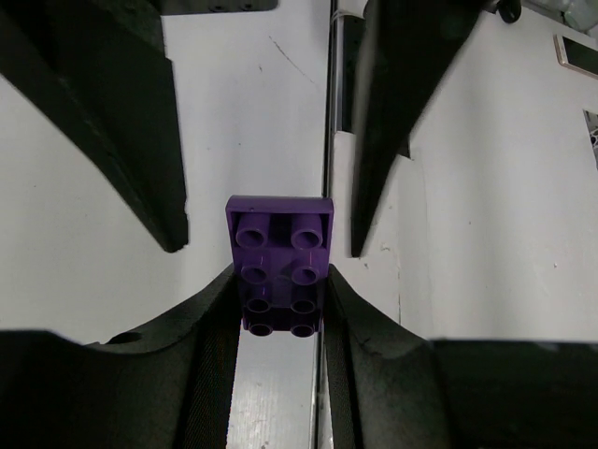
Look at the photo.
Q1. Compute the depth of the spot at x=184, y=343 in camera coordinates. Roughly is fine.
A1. 7 cm

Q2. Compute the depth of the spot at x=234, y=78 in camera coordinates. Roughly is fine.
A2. 45 cm

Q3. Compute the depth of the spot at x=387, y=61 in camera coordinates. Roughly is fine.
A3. 7 cm

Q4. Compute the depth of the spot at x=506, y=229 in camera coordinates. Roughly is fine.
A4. 53 cm

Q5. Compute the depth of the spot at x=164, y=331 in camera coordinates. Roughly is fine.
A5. 8 cm

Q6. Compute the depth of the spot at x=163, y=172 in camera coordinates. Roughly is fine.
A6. 11 cm

